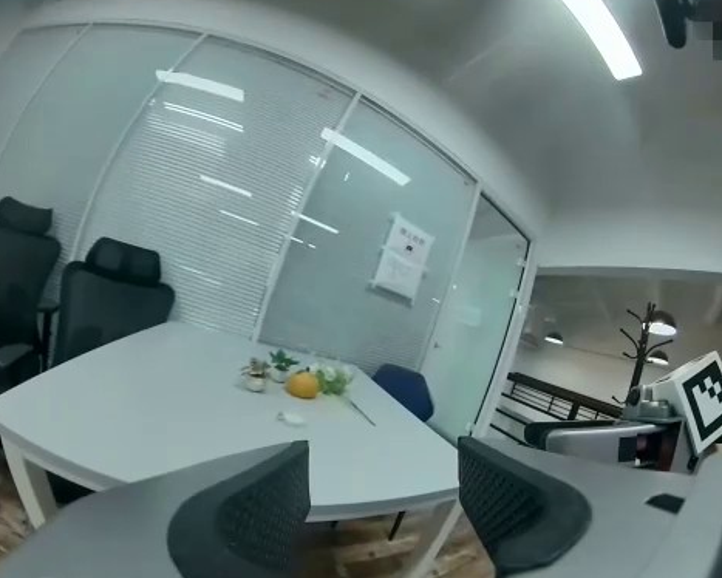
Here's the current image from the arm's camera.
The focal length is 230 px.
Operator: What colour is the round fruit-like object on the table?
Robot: It is orange.
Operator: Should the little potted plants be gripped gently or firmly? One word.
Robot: Gently
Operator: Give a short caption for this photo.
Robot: White table in a glass-walled office
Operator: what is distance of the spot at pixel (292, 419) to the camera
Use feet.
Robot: 1.6 feet
